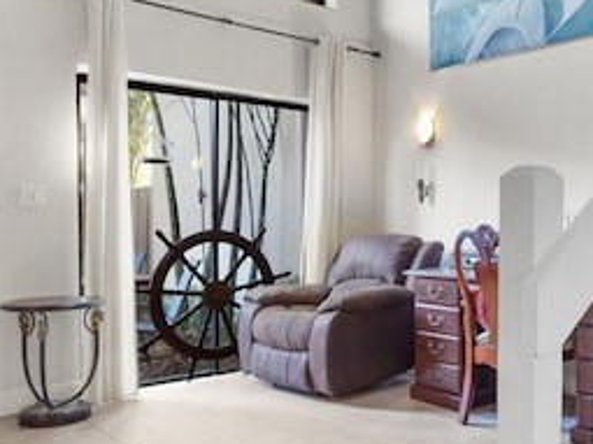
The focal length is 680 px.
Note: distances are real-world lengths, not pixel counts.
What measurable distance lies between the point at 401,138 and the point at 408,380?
5.89ft

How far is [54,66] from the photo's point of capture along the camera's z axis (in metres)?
4.26

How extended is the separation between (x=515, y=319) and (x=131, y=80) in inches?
152

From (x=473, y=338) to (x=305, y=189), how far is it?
6.71 feet

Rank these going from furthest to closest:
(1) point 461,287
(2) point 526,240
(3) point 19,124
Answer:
1. (3) point 19,124
2. (1) point 461,287
3. (2) point 526,240

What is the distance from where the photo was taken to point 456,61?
4.61 meters

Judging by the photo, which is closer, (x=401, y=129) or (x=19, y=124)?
(x=19, y=124)

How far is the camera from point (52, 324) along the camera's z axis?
13.9ft

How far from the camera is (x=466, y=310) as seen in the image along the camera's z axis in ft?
11.5

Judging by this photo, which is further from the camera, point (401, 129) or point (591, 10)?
point (401, 129)

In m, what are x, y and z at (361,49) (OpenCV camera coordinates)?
(0.53, -1.34, 5.30)

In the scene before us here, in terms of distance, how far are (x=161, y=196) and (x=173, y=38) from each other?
1039 mm

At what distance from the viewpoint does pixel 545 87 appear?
399cm

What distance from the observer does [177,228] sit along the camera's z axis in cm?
491

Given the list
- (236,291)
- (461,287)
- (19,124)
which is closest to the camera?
(461,287)

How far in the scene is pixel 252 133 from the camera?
201 inches

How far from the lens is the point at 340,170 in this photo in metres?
5.14

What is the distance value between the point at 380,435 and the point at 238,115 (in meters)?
2.59

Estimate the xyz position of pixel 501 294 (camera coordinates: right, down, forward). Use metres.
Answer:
(0.37, 0.13, 1.20)

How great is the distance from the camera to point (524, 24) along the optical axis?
411cm

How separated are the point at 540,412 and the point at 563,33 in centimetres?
329

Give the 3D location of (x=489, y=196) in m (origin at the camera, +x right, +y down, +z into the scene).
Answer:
(1.28, -0.17, 4.35)

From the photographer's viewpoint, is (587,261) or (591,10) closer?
(587,261)
